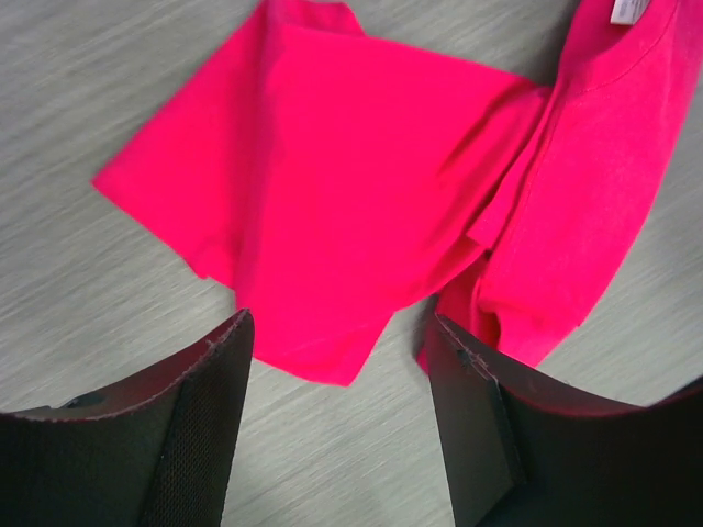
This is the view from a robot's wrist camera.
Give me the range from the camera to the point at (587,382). About 40.4 centimeters.
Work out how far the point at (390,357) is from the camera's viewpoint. About 34.5 centimeters.
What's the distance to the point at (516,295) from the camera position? About 30.7 centimeters.
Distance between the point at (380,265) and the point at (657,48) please About 22.5 centimeters.
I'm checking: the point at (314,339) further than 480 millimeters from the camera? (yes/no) No.
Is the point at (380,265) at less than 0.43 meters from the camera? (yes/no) Yes.
